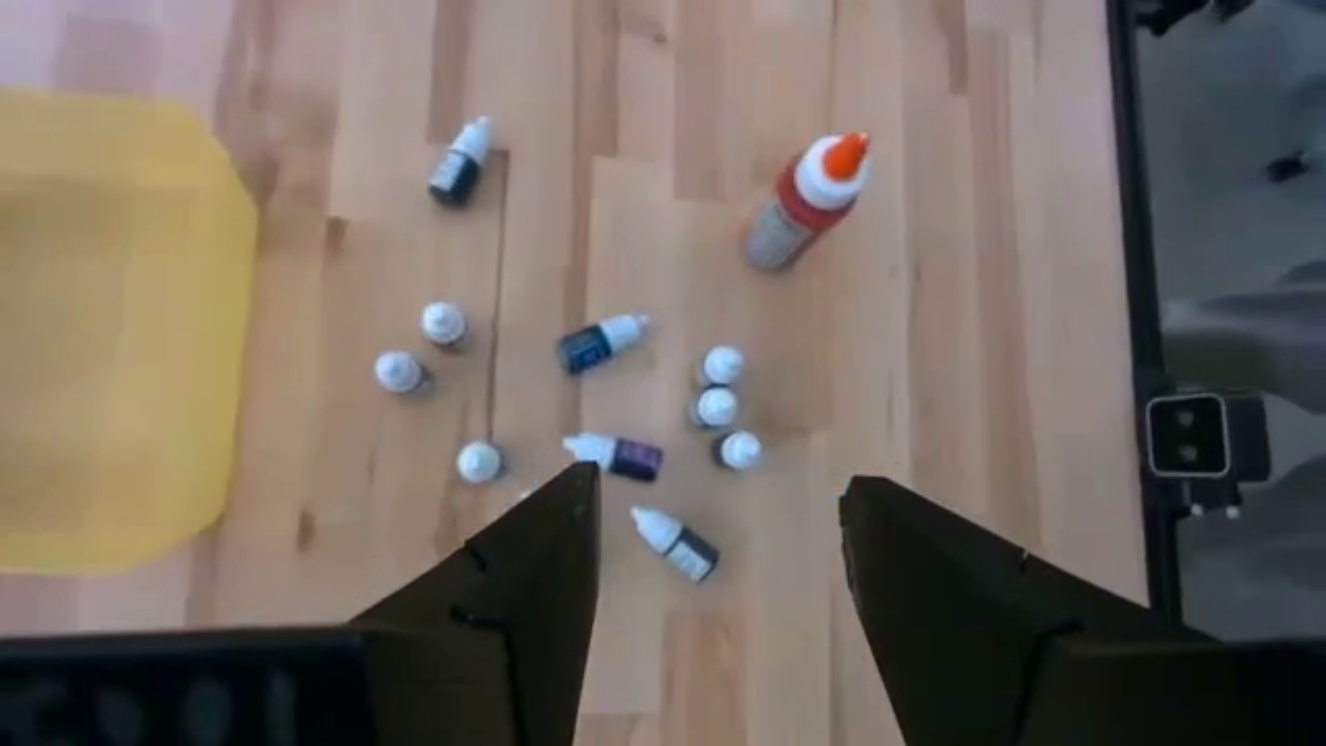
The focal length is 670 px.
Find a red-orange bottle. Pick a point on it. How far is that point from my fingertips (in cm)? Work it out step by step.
Where the fingertips would meet: at (730, 496), depth ≈ 11.0 cm
Red-orange bottle: at (821, 179), depth ≈ 27.5 cm
Forward = object depth − fingertip depth = 27.5 − 11.0 = 16.5 cm
Right of the fingertips ≈ 5.3 cm
Down from the fingertips ≈ -10.1 cm
Straight-line distance = √(forward² + right² + down²) = √(16.5² + 5.3² + (-10.1)²) = 20.1 cm
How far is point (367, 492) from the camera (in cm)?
32.1
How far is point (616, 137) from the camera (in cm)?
36.4
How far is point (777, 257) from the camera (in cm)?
34.3
